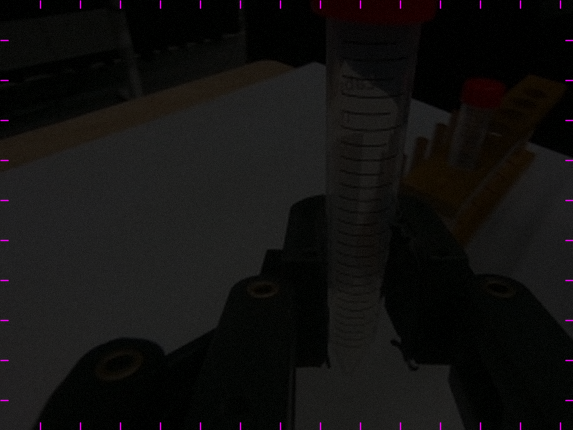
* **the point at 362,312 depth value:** 101 mm
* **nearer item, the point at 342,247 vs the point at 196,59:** the point at 342,247
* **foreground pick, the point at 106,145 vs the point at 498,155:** the point at 498,155
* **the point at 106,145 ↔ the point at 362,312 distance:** 357 mm
